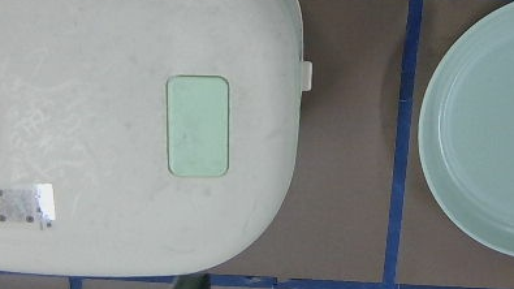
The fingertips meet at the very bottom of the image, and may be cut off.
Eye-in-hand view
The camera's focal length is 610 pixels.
**What is the projected distance from the fingertips to the button at 197,99 along the approach direction? No need to be exact.**
100 mm

**What translation, sideways and vertical only, points the jaws at the button at 197,99? No need to be exact.**
75 mm left, then 32 mm up

